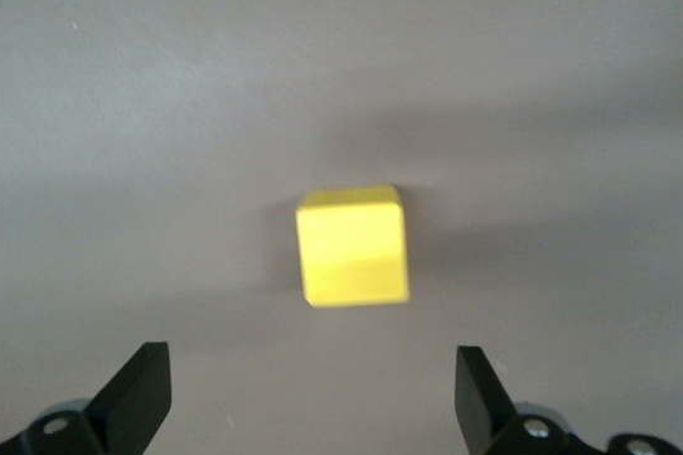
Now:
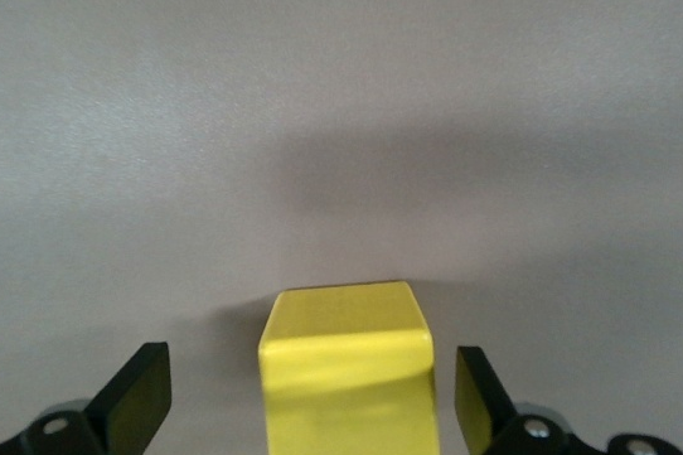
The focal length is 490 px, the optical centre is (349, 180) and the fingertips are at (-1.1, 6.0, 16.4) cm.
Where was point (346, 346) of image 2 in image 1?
[349, 210]
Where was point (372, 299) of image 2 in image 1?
[369, 191]
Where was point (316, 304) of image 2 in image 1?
[332, 193]
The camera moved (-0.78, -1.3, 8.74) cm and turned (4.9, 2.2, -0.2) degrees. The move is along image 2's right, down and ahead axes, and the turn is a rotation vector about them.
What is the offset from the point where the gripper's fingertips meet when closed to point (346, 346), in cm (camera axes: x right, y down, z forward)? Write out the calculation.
Match in image 1: (349, 210)
Lens distortion: small
Without the rotation = (349, 210) rotated by (-4.9, -2.2, 0.2) degrees = (330, 252)
Disparity in y = 252 − 346 = -94 px
Pixels from centre = 252 − 180 = 72 px
Depth = (focal length × move down − pixels from centre × move ahead) ÷ disparity = (490 × (-1.3) − 72 × 8.74) ÷ (-94) = (-637 − 629.28) ÷ (-94) = -1266.28 ÷ (-94) = 13.5 cm
Right of the camera = (x − centre x) × depth ÷ focal length = (346 − 349) × 13.5 ÷ 490 = -0.1 cm
Down from the camera = (y − centre y) × depth ÷ focal length = (346 − 180) × 13.5 ÷ 490 = 4.6 cm
Offset = (right, down, depth) − fingertips = (-0.1, 4.6, 13.5) − (-1.1, 6.0, 16.4) = (1.0, -1.4, -2.9) cm
Between the fingers? maybe
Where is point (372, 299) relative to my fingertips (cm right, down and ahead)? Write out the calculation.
Match in image 1: (369, 191)
Lens distortion: small
Without the rotation = (369, 191) rotated by (-4.9, -2.2, 0.2) degrees = (350, 233)
Disparity in y = 233 − 299 = -66 px
Pixels from centre = 233 − 180 = 53 px
Depth = (focal length × move down − pixels from centre × move ahead) ÷ disparity = (490 × (-1.3) − 53 × 8.74) ÷ (-66) = (-637 − 463.22) ÷ (-66) = -1100.22 ÷ (-66) = 16.7 cm
Right of the camera = (x − centre x) × depth ÷ focal length = (372 − 349) × 16.7 ÷ 490 = 0.8 cm
Down from the camera = (y − centre y) × depth ÷ focal length = (299 − 180) × 16.7 ÷ 490 = 4.1 cm
Offset = (right, down, depth) − fingertips = (0.8, 4.1, 16.7) − (-1.1, 6.0, 16.4) = (1.9, -1.9, 0.3) cm
Between the fingers? no
